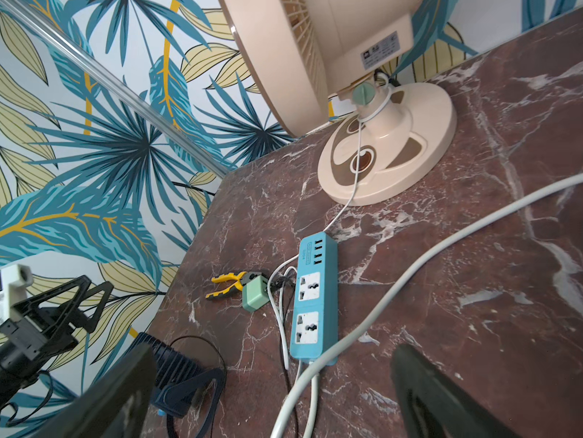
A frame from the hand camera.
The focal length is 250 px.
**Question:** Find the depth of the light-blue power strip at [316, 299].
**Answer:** The light-blue power strip at [316, 299] sits about 12.5 inches away.

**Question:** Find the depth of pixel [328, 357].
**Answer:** Pixel [328, 357] sits about 8.3 inches away.

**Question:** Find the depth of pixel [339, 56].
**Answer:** Pixel [339, 56] sits about 11.7 inches away.

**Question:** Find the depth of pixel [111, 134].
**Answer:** Pixel [111, 134] sits about 27.8 inches away.

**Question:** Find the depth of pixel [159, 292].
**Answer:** Pixel [159, 292] sits about 30.3 inches away.

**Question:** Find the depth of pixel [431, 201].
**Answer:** Pixel [431, 201] sits about 12.6 inches away.

